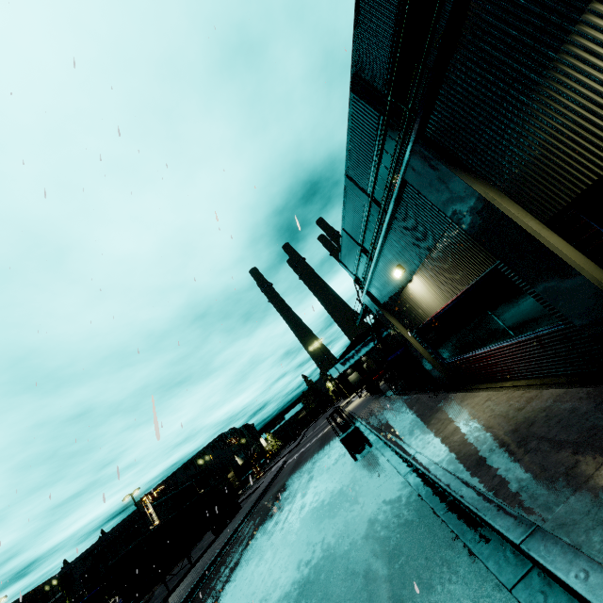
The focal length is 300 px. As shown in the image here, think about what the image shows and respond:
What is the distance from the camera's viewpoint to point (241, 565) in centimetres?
1252

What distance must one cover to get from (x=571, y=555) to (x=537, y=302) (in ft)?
13.8

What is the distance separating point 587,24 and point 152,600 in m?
35.2

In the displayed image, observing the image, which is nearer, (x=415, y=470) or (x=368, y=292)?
(x=415, y=470)

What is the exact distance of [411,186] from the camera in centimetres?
637

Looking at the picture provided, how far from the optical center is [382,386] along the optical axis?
115 ft

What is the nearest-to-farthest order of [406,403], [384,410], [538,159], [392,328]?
1. [538,159]
2. [392,328]
3. [406,403]
4. [384,410]

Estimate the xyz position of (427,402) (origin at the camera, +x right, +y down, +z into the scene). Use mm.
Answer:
(5081, 4092, 12180)

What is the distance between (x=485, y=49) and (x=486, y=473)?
6163 mm

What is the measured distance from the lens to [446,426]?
834 centimetres

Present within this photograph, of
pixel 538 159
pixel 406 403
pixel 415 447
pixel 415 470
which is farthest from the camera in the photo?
pixel 406 403

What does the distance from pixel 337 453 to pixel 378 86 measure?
835 inches

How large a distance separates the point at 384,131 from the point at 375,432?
42.1ft

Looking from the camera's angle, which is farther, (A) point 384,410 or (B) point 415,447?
(A) point 384,410

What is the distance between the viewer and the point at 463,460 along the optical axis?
6020 millimetres

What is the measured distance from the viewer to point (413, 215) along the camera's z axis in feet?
22.8

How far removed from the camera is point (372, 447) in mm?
13758

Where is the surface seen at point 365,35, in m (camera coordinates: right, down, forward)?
(3.08, -12.91, 14.62)

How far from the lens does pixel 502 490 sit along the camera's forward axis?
440cm

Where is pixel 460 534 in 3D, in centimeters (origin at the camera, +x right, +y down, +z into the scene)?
(241, 354, 458)

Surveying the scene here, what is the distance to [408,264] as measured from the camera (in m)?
8.59

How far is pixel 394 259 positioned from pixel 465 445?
5.14 meters

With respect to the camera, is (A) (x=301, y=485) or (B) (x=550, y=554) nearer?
(B) (x=550, y=554)
